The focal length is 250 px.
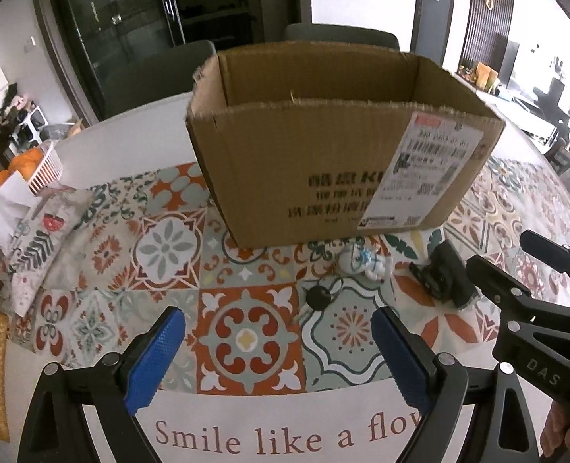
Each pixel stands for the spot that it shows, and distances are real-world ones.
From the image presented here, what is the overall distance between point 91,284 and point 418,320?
364mm

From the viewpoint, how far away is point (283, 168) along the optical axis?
0.156 meters

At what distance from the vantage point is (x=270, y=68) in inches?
8.52

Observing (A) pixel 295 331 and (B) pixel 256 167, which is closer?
(B) pixel 256 167

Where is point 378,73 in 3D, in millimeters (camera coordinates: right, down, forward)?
(108, -183, 224)

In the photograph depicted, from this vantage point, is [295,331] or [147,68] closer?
[295,331]

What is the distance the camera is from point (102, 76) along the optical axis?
40.29 inches

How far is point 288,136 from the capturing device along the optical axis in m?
0.135

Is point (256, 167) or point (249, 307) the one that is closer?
point (256, 167)

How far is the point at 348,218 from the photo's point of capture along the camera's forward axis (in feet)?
0.685

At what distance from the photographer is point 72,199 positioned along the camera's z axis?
0.854 ft

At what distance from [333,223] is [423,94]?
0.196 m

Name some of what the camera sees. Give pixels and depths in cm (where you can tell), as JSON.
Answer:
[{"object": "patterned table runner", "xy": [241, 329], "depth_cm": 19.8}, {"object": "patterned cloth", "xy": [43, 234]}]

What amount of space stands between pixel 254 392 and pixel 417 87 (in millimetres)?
364

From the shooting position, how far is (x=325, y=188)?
174mm

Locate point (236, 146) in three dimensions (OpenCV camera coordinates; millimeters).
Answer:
(-29, -51, 138)

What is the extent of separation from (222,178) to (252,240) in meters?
0.084

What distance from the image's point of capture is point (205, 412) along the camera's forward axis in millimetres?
156
